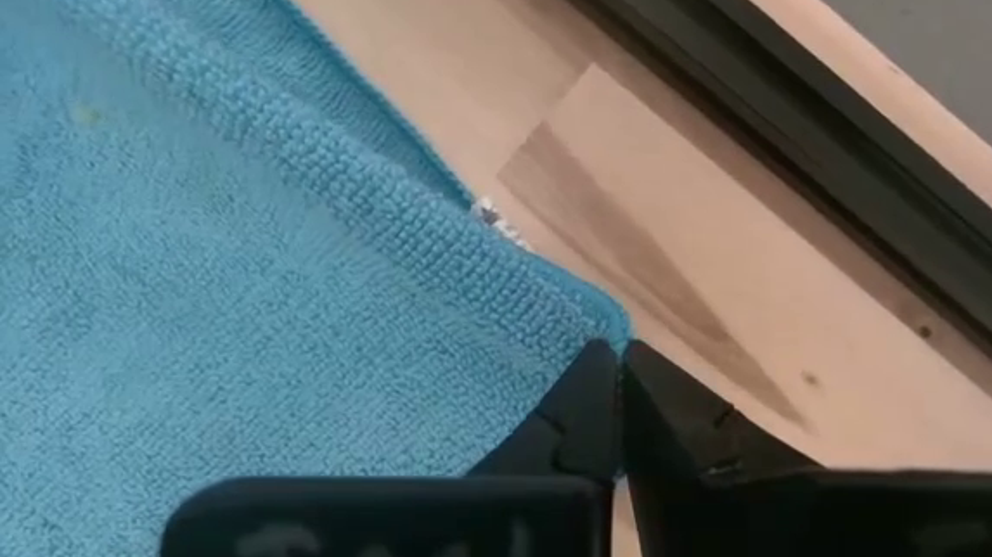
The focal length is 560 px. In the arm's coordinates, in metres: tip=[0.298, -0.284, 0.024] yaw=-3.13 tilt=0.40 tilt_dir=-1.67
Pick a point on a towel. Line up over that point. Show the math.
Towel: pixel (274, 320)
Spot straight below the gripper: (590, 341)
Error right in the image ≈ -0.077 m
Error up in the image ≈ 0.006 m
Image right, in the arm's axes = (cos(yaw), sin(yaw)) = (cos(-3.13), sin(-3.13)) = (-1.000, -0.012)
Image up, in the arm's axes = (-sin(yaw), cos(yaw)) = (0.012, -1.000)
Move = error right × image right + error up × image up = -0.077 × (-1.000, -0.012) + 0.006 × (0.012, -1.000) = (0.077, -0.005) m
New position = tip + move = (0.298, -0.284) + (0.077, -0.005) = (0.375, -0.289) m
Distance to move = √(0.077² + (-0.005)²) = 0.077 m
Lined up before moving (within 0.02 m)? 0.077 ≥ 0.02, so no
